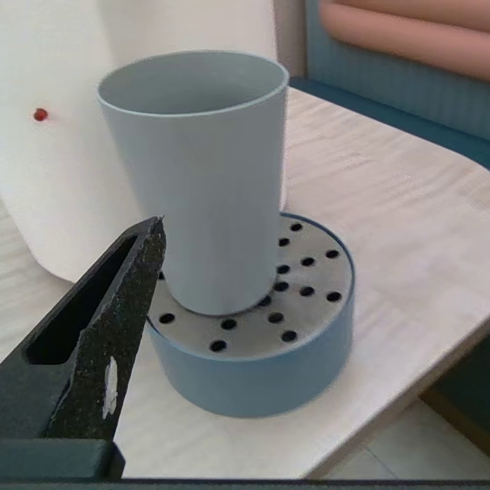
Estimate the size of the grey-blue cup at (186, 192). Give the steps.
True size ≈ 12.3 cm
Edge pixels: (180, 303), (195, 51)
Apparent size = sqrt((195 - 180)^2 + (303 - 51)^2) = 252 px
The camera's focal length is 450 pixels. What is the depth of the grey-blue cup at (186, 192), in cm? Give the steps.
Depth = focal length * true size / apparent size = 450 * 12.3 / 252 = 22.0 cm
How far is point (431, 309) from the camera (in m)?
0.29
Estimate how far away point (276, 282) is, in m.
0.25
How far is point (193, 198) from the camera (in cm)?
17.9
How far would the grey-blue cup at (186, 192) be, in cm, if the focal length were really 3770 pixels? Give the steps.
Depth = focal length * true size / apparent size = 3770 * 12.3 / 252 = 184.0 cm
